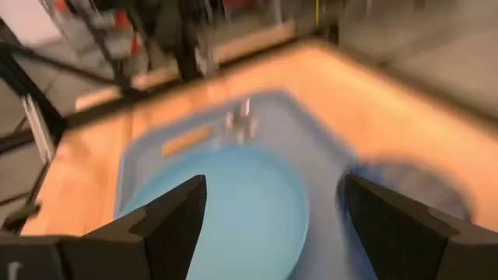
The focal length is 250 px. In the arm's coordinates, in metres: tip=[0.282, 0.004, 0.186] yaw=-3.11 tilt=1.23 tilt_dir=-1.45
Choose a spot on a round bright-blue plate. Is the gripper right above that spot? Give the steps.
Round bright-blue plate: pixel (257, 214)
Where the gripper would land: below the picture
Offset right in the picture ≈ -0.049 m
Offset up in the picture ≈ 0.114 m
Picture right, in the arm's axes = (cos(yaw), sin(yaw)) = (cos(-3.11), sin(-3.11)) = (-1.000, -0.032)
Picture up, in the arm's axes = (-sin(yaw), cos(yaw)) = (0.032, -1.000)
Move = offset right × picture right + offset up × picture up = -0.049 × (-1.000, -0.032) + 0.114 × (0.032, -1.000) = (0.053, -0.112) m
Target = tip + move = (0.282, 0.004) + (0.053, -0.112) = (0.335, -0.108) m
Length of the move = √(0.053² + (-0.112)²) = 0.124 m
Lined up (within 0.02 m)? 0.124 ≥ 0.02, so no
